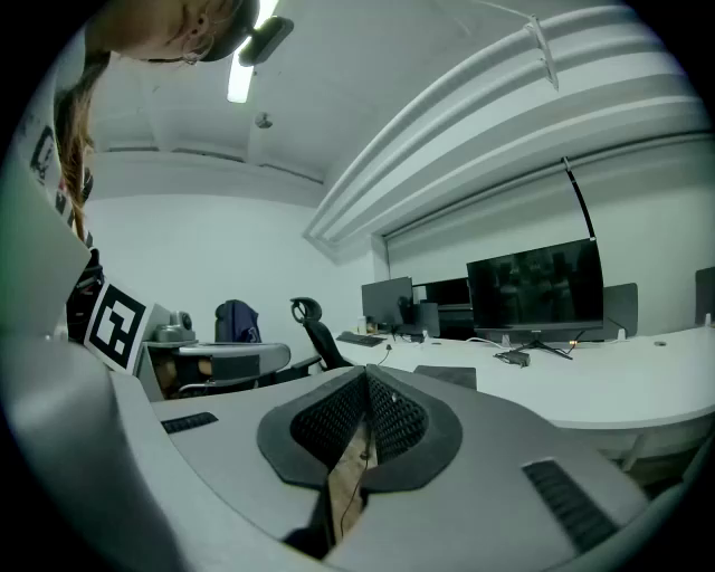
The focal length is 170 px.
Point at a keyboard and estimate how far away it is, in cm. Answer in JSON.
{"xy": [351, 339], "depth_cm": 126.2}
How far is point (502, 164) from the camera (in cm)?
70.0
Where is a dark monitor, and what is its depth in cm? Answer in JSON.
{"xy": [385, 301], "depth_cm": 132.2}
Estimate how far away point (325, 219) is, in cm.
189.9
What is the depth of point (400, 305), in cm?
120.5
